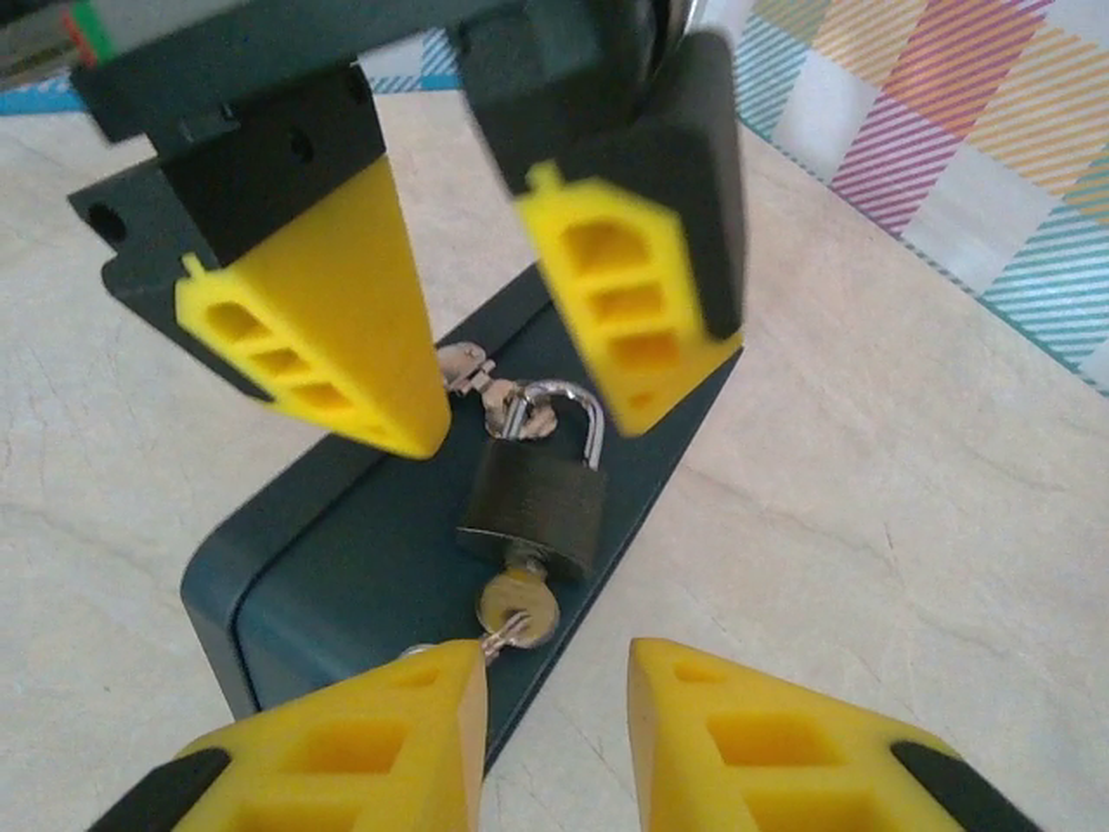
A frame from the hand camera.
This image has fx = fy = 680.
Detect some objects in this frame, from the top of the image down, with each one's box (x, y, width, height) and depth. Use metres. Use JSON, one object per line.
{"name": "checkered cloth", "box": [364, 0, 745, 395], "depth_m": 0.517}
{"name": "dark plastic box", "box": [182, 267, 553, 497], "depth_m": 0.151}
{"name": "black padlock", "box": [457, 380, 149, 201], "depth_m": 0.151}
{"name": "metal key", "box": [477, 558, 83, 90], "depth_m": 0.144}

